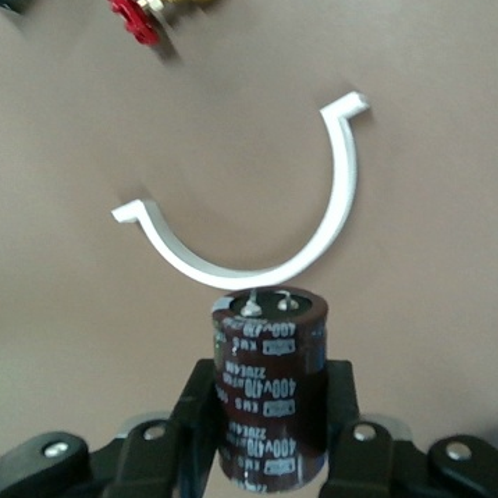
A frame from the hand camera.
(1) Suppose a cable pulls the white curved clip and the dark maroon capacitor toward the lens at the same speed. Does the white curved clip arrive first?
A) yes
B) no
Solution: B
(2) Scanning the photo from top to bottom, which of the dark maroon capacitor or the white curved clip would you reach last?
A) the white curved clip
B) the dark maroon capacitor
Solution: B
